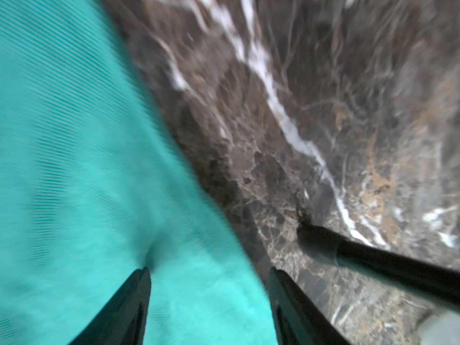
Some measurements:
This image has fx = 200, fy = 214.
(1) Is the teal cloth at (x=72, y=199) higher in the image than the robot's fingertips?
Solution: Yes.
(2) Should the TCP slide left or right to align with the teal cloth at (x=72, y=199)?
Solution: In this image, the teal cloth at (x=72, y=199) sits on the gripper's left.
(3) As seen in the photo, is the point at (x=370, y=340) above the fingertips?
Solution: No.
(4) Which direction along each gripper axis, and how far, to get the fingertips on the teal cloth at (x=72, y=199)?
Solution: The TCP reaches the teal cloth at (x=72, y=199) after a tool-frame translation of 6.4 cm left, 3.5 cm up and 1.2 cm forward.
